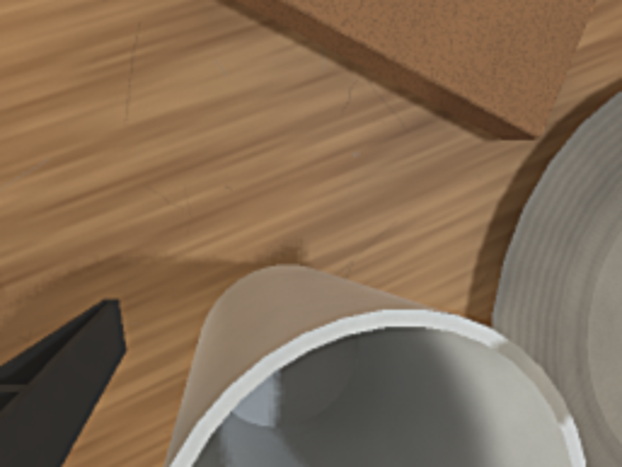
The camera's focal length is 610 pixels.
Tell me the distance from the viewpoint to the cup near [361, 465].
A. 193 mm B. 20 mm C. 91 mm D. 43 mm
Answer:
A
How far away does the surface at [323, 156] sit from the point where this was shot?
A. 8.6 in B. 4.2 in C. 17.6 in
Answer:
A
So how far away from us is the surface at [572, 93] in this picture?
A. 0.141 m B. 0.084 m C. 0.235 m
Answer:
C
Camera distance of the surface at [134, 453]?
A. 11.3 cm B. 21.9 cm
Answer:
B
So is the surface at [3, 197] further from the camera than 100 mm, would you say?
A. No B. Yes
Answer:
B
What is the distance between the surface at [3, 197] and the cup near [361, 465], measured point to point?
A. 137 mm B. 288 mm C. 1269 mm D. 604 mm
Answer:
A
